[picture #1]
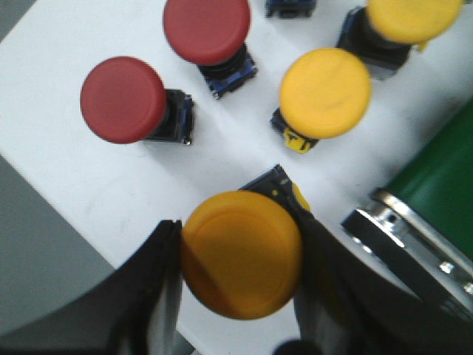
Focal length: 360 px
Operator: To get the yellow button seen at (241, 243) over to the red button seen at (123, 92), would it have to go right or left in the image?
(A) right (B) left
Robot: (B) left
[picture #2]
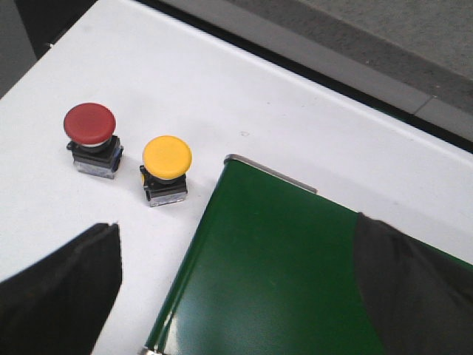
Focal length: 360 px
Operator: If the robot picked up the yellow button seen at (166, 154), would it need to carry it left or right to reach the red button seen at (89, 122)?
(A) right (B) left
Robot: (B) left
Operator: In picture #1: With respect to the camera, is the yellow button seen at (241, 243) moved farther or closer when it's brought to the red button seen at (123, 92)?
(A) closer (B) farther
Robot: (B) farther
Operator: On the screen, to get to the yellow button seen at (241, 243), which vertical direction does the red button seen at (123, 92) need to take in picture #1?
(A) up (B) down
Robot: (B) down
